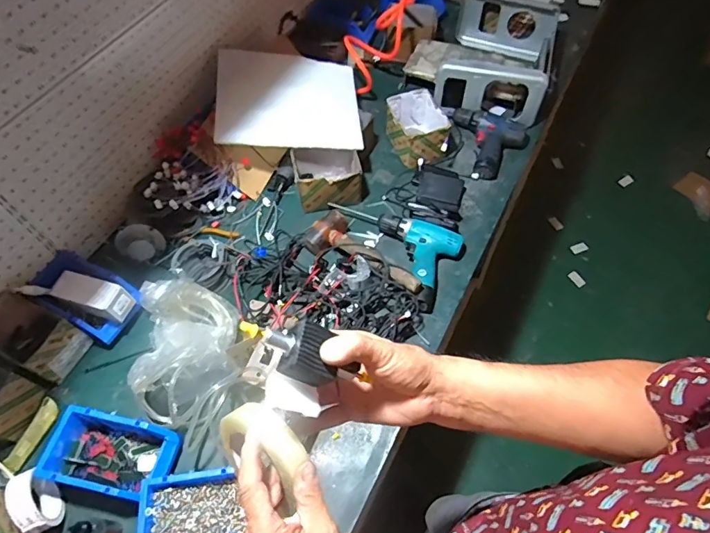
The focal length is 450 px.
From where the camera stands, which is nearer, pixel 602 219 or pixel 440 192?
pixel 440 192

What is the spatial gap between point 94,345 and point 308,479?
2.239ft

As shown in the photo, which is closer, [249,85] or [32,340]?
[32,340]

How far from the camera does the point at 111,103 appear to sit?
91.7 cm

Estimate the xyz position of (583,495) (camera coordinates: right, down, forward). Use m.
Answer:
(0.157, 0.157, 0.293)

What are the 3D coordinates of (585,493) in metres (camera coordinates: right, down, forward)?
(0.159, 0.157, 0.296)

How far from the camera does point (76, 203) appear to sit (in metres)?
0.93

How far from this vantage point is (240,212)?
3.450 feet

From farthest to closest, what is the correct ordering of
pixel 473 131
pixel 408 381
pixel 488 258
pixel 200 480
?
pixel 488 258 > pixel 473 131 > pixel 200 480 > pixel 408 381

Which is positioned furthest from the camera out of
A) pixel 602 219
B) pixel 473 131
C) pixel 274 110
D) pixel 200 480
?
pixel 602 219

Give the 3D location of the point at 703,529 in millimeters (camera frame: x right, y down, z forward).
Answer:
(170, 128, 205)

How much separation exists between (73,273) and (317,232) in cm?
47.0

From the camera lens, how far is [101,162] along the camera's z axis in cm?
95.3

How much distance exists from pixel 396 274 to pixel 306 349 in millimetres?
497

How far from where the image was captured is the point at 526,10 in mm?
1284

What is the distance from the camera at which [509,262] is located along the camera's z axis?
1803mm

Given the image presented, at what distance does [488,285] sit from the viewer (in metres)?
1.75

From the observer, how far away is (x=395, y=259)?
984 mm

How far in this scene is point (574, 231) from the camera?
1.93 metres

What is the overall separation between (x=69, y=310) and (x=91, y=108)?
14.80 inches

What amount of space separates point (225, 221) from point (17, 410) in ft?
1.73

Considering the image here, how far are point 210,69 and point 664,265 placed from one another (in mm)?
1818

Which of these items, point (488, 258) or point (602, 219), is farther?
point (602, 219)
